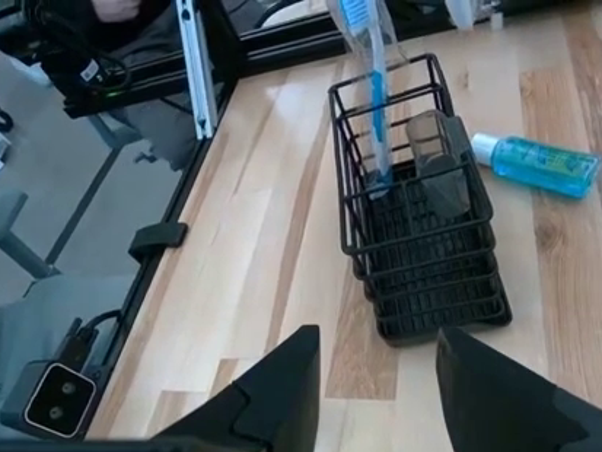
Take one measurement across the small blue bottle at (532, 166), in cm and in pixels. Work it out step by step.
Real span: about 3.2 cm
Edges: (528, 185), (538, 142)
Span in pixels = sqrt((538 - 528)^2 + (185 - 142)^2) = 44 px
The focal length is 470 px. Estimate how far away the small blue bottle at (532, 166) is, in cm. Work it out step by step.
Depth = focal length * real span / span in pixels = 470 * 3.2 / 44 = 34.2 cm
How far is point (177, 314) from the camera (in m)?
0.388
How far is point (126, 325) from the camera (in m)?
0.399
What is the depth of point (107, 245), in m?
1.897
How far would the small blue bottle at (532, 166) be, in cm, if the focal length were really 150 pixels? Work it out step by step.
Depth = focal length * real span / span in pixels = 150 * 3.2 / 44 = 10.9 cm
